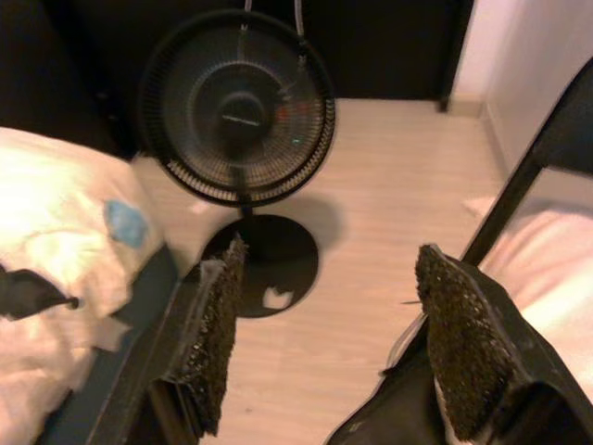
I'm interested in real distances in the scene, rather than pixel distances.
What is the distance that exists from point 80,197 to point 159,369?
1.958ft

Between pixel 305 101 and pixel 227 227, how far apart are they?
48.9 centimetres

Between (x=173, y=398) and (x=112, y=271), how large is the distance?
56.4cm

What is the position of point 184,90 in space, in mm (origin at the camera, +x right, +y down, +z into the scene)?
(-193, -216, 639)

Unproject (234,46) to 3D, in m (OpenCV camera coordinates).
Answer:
(-0.104, -0.281, 0.617)

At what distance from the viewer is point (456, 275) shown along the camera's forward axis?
0.09m

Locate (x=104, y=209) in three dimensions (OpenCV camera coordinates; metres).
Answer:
(-0.312, -0.011, 0.601)

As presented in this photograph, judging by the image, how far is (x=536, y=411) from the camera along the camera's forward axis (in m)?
0.07

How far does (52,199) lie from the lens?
0.57 m

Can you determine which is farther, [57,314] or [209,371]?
[57,314]

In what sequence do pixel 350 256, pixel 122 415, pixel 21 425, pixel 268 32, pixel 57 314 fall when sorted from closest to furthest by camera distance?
pixel 122 415 < pixel 21 425 < pixel 57 314 < pixel 268 32 < pixel 350 256

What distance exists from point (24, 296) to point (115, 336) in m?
0.18

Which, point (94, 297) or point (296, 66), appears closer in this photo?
point (94, 297)

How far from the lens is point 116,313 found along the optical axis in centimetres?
60.0

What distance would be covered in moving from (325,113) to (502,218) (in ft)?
1.37

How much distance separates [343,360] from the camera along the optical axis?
821 millimetres

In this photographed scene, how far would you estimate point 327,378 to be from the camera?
31.72 inches

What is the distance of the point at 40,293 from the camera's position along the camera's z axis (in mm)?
446

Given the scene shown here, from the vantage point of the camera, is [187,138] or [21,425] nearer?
[21,425]

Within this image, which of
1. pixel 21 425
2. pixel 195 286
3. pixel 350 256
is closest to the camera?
pixel 195 286

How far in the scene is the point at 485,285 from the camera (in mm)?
83

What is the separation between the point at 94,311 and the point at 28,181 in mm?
260

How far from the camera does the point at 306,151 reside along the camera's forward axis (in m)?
0.71
